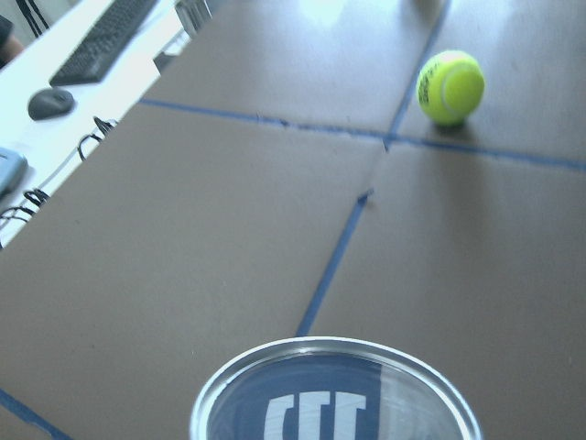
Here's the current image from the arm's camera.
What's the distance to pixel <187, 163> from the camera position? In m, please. 0.543m.
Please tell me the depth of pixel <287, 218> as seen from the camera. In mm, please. 448mm.
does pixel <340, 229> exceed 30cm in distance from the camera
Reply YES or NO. YES.
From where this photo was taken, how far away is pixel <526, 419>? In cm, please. 29.0cm.
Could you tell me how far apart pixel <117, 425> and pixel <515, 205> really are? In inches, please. 15.7in.
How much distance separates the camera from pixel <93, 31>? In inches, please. 41.7in.
